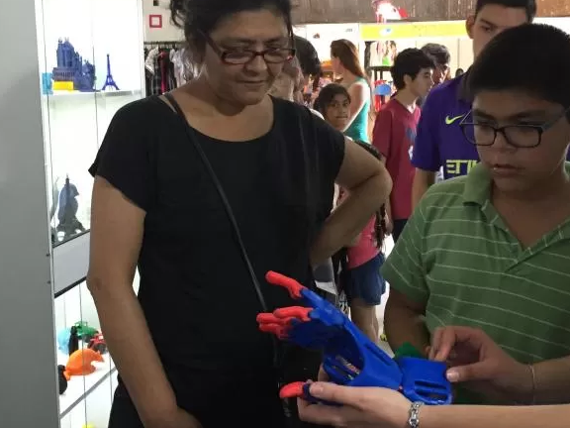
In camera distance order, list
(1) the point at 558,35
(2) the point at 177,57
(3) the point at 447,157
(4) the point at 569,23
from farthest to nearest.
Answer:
(4) the point at 569,23 > (3) the point at 447,157 > (2) the point at 177,57 > (1) the point at 558,35

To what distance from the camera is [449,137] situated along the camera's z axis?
7.61ft

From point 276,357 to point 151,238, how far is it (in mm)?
307

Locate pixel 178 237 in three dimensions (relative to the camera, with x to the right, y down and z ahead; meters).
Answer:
(-0.19, 0.04, 1.29)

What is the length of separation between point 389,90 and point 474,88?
634cm

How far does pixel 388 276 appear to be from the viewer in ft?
4.26

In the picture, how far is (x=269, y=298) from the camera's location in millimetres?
1327

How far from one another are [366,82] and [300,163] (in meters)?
3.21

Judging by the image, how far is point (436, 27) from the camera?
7.41m

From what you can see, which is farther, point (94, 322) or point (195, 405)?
point (94, 322)

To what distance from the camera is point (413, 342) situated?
126 cm

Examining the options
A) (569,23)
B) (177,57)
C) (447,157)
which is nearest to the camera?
(177,57)

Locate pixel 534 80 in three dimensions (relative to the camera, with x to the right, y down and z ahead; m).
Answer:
(0.41, -0.22, 1.13)

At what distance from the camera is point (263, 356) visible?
133 cm

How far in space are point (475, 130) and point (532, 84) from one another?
120 millimetres

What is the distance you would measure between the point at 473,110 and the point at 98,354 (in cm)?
176

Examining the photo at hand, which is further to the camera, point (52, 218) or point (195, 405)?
point (52, 218)

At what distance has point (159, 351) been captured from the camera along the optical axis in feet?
4.39

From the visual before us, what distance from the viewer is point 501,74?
3.78ft

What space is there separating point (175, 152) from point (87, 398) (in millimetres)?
1486

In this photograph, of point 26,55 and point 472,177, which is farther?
point 26,55

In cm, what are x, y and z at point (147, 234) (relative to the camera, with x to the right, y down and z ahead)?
(-24, 4, 130)

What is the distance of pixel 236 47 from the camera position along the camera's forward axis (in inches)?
50.2
